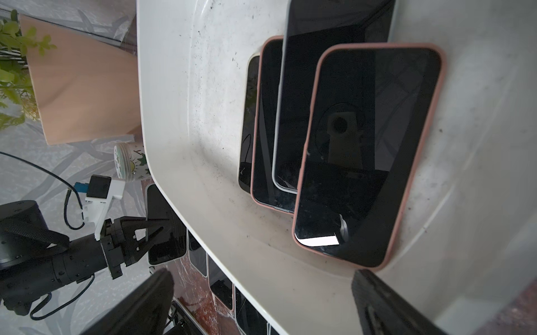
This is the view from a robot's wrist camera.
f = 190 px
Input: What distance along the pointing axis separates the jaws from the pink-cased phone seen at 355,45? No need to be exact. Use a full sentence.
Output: In the pointing direction, the distance still to close between the jaws and the pink-cased phone seen at 355,45 is 3 inches.
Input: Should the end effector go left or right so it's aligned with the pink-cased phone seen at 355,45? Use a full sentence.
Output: To bring the tool in line with the pink-cased phone seen at 355,45, nudge it right.
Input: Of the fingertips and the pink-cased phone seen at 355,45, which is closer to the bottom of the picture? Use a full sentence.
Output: The fingertips are nearer the bottom of the picture than the pink-cased phone seen at 355,45.
